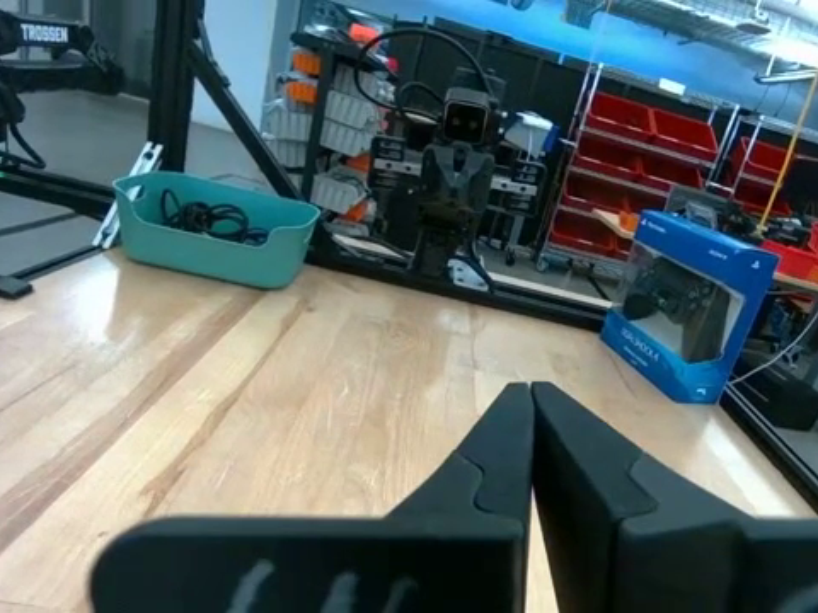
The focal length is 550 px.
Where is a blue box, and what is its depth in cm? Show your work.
Pixel: (699, 274)
Edge pixels: (652, 384), (714, 230)
Size in pixels = √((714 − 652)² + (384 − 230)²) = 166 px
Actual size ≈ 18.1 cm
Distance from the camera = focal length × actual size / size in pixels = 550 × 18.1 / 166 = 60.0 cm
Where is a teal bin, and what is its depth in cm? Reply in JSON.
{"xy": [259, 266], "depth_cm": 57.9}
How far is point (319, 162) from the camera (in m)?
2.595
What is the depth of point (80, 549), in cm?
25.3
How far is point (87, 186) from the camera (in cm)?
71.7
